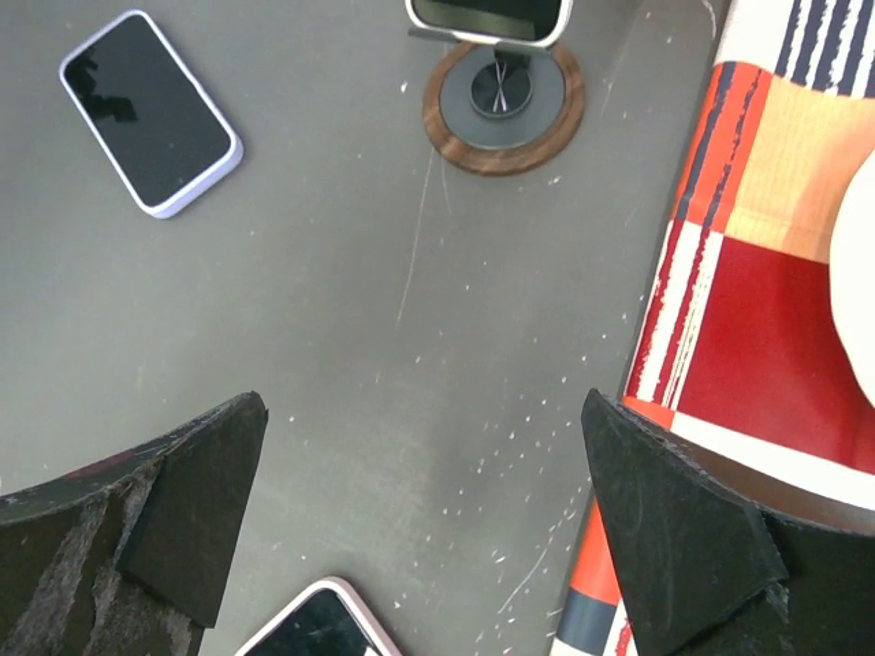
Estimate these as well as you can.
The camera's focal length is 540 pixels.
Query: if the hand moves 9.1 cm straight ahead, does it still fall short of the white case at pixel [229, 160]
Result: Yes.
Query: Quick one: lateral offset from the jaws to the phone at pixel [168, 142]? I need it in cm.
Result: The horizontal offset in the image from the tool tip to the phone at pixel [168, 142] is 16.8 cm left.
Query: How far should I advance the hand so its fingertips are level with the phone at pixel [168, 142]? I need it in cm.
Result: The remaining forward travel before the fingers are even with the phone at pixel [168, 142] is 23.2 cm.
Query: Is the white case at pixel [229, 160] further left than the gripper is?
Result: Yes.
